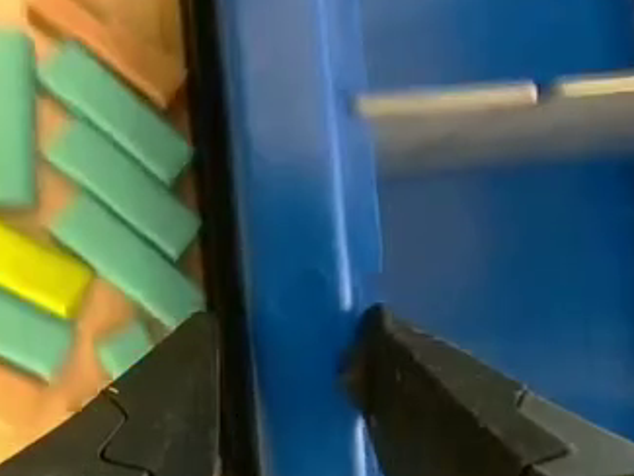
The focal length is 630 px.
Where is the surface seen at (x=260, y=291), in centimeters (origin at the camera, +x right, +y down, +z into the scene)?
(-1.0, 0.9, 10.6)

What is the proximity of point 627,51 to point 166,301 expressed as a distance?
270 mm

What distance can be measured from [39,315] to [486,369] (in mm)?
214

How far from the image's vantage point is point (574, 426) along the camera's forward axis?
0.227 feet

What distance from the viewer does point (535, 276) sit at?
329 mm

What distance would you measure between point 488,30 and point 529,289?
0.13 m

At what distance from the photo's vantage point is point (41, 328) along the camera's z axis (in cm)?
24.7

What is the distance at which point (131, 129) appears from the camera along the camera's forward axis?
27.8 centimetres

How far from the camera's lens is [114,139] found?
275 mm

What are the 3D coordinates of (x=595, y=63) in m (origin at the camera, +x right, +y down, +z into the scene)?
(0.142, -0.091, 0.344)

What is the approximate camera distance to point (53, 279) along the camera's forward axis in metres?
0.25

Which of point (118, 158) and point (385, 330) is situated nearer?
point (385, 330)

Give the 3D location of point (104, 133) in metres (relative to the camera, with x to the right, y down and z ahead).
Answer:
(-0.096, -0.047, 0.274)

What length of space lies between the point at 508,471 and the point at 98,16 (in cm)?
28.3

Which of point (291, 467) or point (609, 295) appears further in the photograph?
point (609, 295)

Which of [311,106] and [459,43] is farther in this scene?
[459,43]

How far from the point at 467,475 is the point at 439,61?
0.910ft

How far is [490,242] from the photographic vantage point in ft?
1.05

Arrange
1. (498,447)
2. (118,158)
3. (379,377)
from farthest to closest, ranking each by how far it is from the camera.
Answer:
(118,158), (379,377), (498,447)

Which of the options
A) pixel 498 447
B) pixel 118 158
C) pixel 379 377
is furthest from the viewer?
pixel 118 158

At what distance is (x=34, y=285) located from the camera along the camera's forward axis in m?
0.25

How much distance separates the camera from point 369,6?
1.022ft
